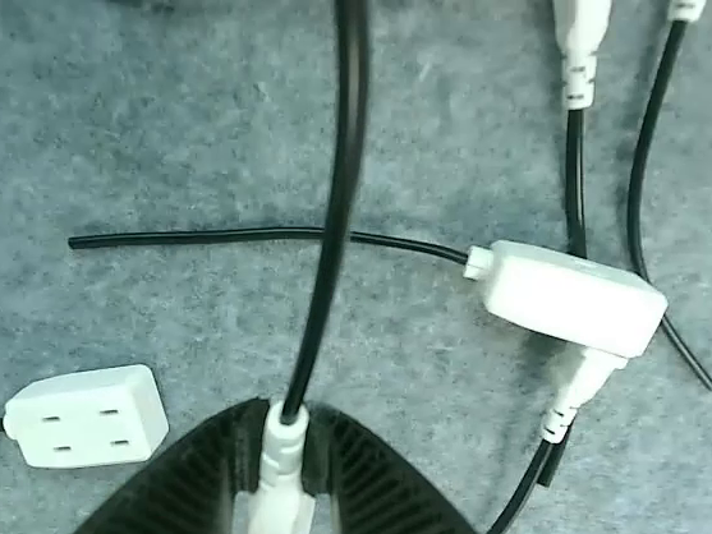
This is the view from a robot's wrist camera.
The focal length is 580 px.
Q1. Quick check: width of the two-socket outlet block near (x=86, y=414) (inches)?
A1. Just about 1.3 inches.

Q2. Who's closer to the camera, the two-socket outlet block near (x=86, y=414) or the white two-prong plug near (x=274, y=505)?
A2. Should be the white two-prong plug.

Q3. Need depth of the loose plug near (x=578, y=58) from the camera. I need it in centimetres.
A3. It's 15.8 centimetres away.

